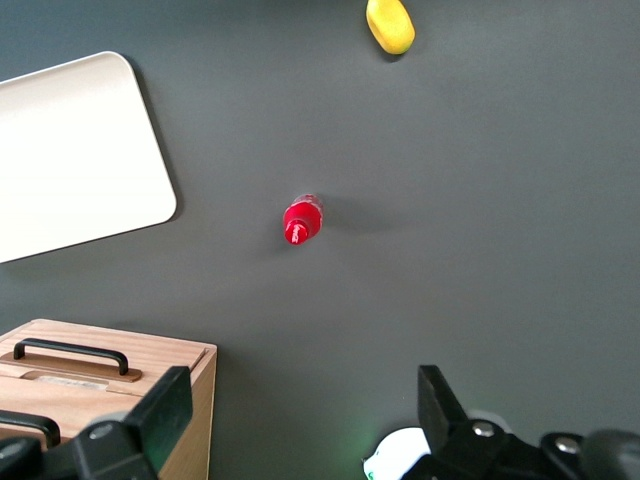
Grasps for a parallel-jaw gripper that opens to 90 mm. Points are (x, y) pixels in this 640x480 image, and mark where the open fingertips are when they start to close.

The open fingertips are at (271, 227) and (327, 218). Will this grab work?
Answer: Yes

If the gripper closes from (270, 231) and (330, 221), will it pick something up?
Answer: Yes

